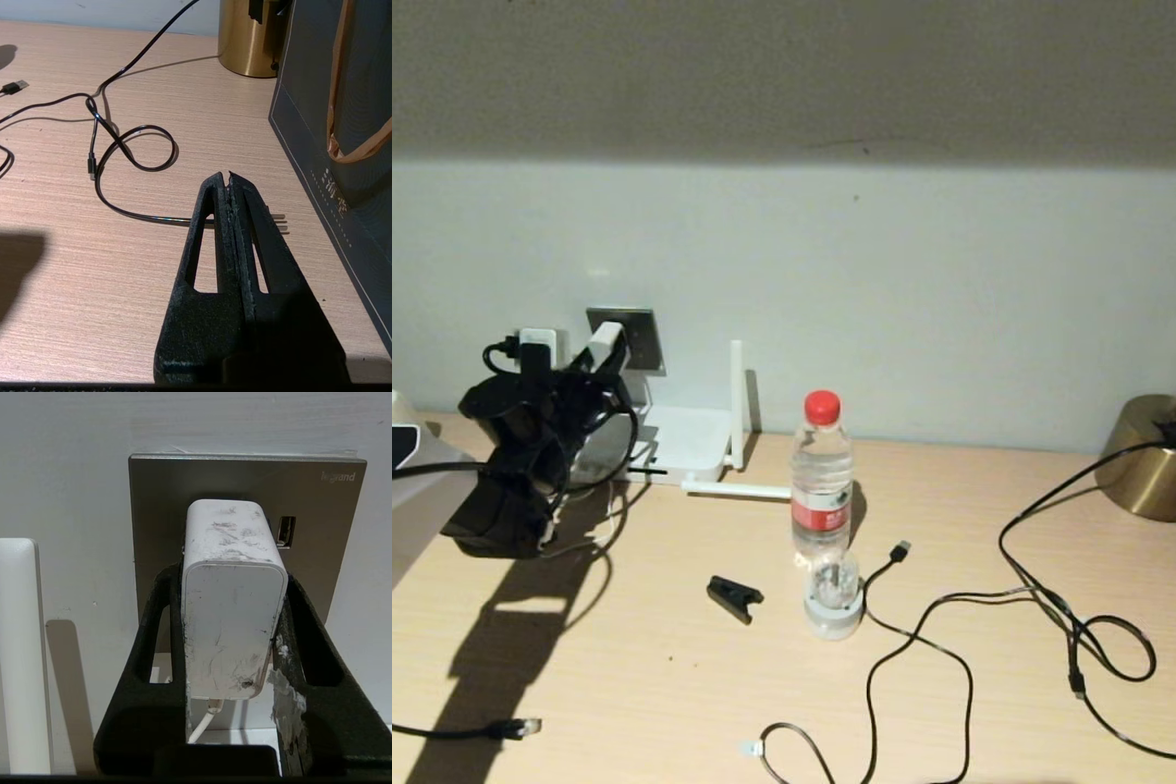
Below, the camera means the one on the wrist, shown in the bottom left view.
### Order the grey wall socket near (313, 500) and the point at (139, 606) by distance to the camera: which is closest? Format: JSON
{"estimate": "grey wall socket near (313, 500)"}

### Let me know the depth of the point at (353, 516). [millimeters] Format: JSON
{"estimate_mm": 148}

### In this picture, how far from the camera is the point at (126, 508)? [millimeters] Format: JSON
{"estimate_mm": 151}

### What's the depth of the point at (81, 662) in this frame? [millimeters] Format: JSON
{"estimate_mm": 185}

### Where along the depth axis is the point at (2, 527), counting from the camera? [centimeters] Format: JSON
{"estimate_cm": 15}

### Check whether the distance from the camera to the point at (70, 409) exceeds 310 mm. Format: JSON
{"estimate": false}

